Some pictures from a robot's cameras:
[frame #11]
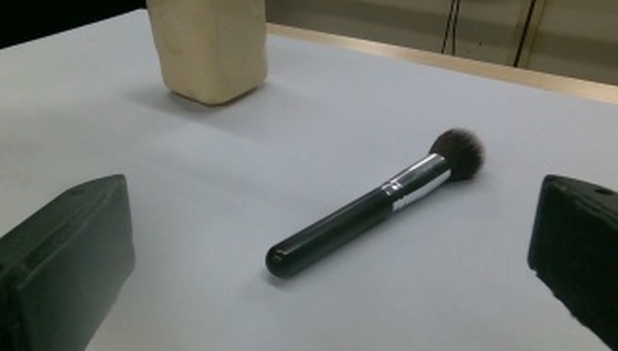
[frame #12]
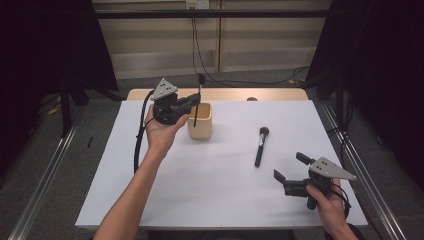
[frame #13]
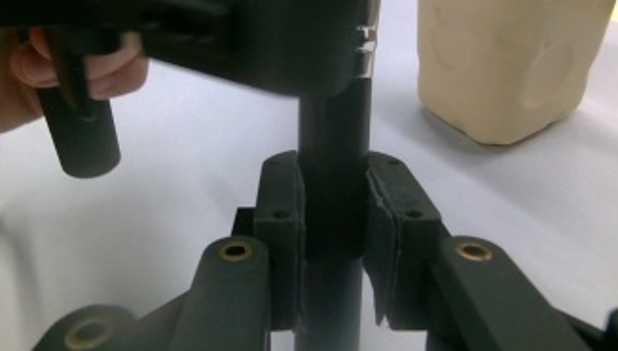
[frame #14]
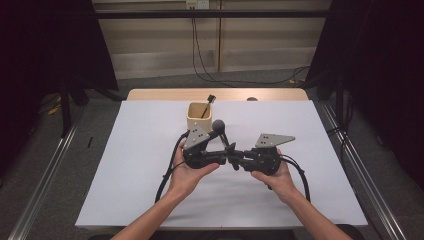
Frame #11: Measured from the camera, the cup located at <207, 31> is 12.5 inches away.
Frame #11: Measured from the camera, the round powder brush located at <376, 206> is 9.2 inches away.
